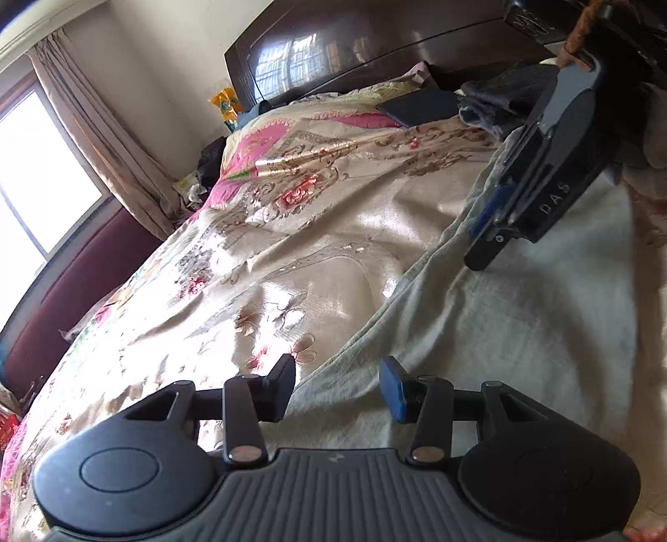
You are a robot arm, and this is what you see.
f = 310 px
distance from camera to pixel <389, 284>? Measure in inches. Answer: That's 9.8 inches.
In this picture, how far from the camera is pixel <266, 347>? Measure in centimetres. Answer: It's roughly 27.9 centimetres from the lens.
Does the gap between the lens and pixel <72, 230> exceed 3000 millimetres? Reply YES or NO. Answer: NO
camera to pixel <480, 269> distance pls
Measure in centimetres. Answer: 19.6 centimetres from the camera.
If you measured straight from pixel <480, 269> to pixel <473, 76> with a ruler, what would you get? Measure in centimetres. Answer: My estimate is 70.3 centimetres.
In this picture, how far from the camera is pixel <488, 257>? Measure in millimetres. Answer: About 184 millimetres from the camera.
